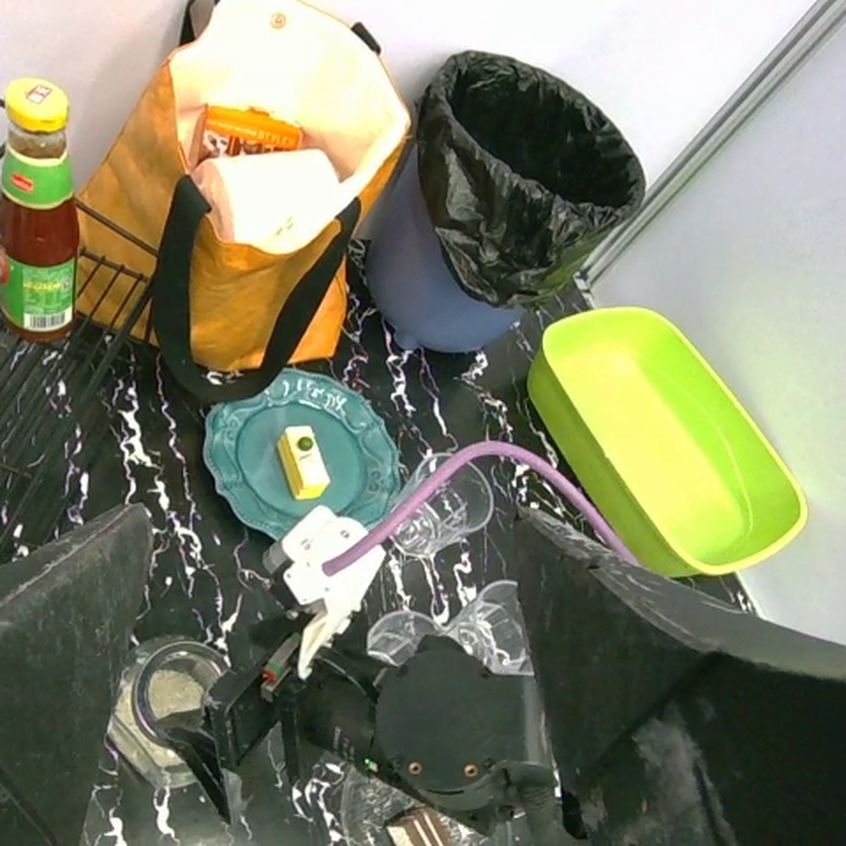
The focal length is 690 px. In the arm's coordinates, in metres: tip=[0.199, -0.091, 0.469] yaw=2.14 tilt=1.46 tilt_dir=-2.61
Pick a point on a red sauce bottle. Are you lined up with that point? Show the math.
Red sauce bottle: at (37, 219)
Going straight down, the gripper lands at: (116, 777)
Gap right in the picture ~ -0.125 m
Gap up in the picture ~ 0.278 m
Picture right, in the arm's axes = (cos(yaw), sin(yaw)) = (cos(2.14), sin(2.14)) = (-0.539, 0.842)
Picture up, in the arm's axes = (-sin(yaw), cos(yaw)) = (-0.842, -0.539)
Move = gap right * picture right + gap up * picture up = -0.125 * (-0.539, 0.842) + 0.278 * (-0.842, -0.539) = (-0.167, -0.255) m
Goal = tip + move = (0.199, -0.091) + (-0.167, -0.255) = (0.032, -0.346) m
Length of the move = sqrt((-0.167)**2 + (-0.255)**2) = 0.305 m
Lined up (within 0.02 m)? 0.305 >= 0.02, so no
